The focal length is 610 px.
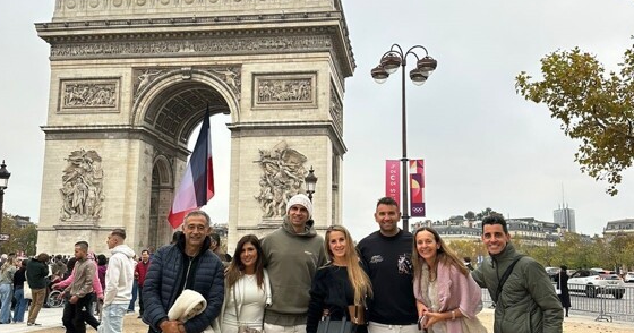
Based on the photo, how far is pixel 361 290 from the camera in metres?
4.53

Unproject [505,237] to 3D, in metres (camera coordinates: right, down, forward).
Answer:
(1.41, 0.53, 4.55)

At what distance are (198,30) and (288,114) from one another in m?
5.47

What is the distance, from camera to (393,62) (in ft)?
43.0

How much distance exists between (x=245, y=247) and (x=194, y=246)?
437 mm

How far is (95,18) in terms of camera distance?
90.3ft

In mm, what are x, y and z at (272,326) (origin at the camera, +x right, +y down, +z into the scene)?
(-370, 1326, 5018)

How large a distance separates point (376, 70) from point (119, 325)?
320 inches

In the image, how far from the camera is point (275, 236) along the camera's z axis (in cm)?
525

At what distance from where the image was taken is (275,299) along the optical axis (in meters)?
5.03

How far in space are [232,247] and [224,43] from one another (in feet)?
29.4

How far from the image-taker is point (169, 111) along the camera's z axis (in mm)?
29280

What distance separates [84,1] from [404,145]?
20928 mm

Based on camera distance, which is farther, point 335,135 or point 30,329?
point 335,135

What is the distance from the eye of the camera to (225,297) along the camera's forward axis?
194 inches

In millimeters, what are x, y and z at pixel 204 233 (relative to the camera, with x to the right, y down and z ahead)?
(-902, 539, 4853)

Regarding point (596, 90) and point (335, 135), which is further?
point (335, 135)

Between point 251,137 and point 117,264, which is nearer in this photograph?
point 117,264

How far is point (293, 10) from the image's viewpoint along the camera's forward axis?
26.3m

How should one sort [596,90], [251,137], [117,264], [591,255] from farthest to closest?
[591,255] > [251,137] > [596,90] > [117,264]

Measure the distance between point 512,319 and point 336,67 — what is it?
25.6m

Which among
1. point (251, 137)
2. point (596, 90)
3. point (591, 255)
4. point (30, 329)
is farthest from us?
point (591, 255)

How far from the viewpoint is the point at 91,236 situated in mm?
25361
